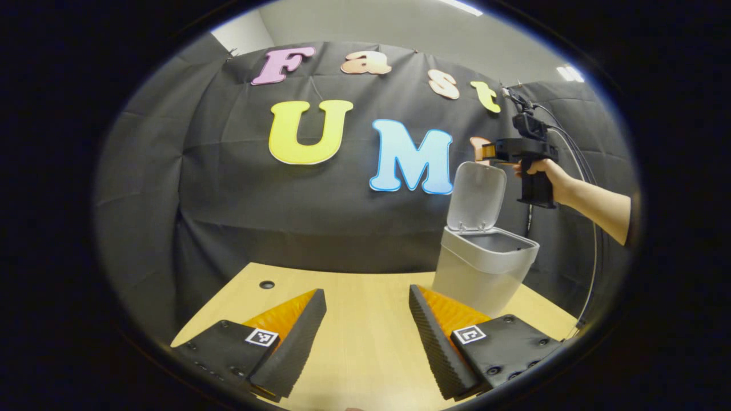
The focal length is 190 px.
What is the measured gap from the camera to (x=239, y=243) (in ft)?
2.234

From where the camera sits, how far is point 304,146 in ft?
2.175

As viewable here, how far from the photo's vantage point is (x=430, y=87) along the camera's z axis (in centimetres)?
70.1

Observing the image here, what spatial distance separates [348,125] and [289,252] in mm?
657

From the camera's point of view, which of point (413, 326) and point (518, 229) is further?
point (518, 229)

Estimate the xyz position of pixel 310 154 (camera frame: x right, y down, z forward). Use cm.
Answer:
(-21.0, -25.5, 67.5)

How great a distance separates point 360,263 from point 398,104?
2.795ft

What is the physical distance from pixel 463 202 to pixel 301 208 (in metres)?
0.586

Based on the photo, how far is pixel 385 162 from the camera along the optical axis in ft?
2.374

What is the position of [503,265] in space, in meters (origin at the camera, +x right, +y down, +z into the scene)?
(0.296, 0.130, 0.284)

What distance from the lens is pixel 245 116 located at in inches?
22.94

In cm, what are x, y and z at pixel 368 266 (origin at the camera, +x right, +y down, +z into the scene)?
(2.3, 29.3, 80.4)

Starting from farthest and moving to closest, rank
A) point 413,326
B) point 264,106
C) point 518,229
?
1. point 518,229
2. point 264,106
3. point 413,326

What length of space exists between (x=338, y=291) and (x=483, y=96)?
1.500 metres

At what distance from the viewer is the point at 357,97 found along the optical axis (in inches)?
25.96

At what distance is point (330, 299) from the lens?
0.556 meters

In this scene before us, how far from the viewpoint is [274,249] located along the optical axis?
28.34 inches

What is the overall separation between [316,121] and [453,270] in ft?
2.545

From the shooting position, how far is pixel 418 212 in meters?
0.791

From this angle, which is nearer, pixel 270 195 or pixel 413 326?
pixel 413 326

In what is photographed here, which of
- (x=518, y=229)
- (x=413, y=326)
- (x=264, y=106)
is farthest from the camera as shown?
(x=518, y=229)

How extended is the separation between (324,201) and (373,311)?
0.501m
